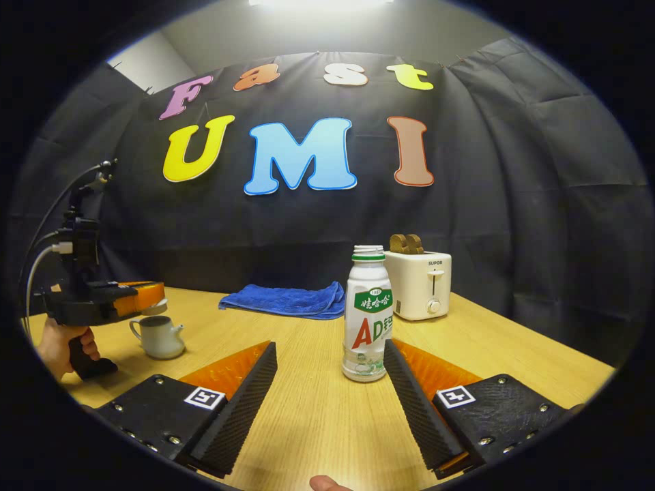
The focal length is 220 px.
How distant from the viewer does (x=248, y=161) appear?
2.019ft

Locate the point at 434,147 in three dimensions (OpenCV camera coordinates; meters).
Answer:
(0.363, -0.380, 0.609)

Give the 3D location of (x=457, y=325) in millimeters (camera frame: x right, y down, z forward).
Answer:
(268, 186, 364)

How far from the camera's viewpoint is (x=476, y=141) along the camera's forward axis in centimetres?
57.0

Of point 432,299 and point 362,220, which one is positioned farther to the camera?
point 362,220

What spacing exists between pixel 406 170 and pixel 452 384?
0.668 m

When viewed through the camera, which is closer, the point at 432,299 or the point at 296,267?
the point at 432,299

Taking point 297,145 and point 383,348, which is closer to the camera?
point 383,348

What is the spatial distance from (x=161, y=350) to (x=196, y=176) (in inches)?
25.23

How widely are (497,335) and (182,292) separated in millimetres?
901

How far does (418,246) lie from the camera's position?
18.79 inches

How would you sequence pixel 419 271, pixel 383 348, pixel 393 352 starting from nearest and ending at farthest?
1. pixel 393 352
2. pixel 383 348
3. pixel 419 271

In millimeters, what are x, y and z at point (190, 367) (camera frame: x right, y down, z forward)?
(-202, 200, 222)

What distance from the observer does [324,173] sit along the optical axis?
2.020 ft

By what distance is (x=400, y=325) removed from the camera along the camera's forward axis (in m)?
0.407

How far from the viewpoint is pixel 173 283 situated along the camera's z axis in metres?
0.666

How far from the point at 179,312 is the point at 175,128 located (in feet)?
2.706

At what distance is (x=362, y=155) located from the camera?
0.613 m

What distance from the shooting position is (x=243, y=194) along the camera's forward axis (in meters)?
0.624

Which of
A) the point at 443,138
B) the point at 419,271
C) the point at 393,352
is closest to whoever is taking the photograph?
the point at 393,352

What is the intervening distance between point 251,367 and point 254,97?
928 mm

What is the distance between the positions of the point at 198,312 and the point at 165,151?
2.374 ft

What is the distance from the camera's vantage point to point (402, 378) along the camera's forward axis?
0.097 meters
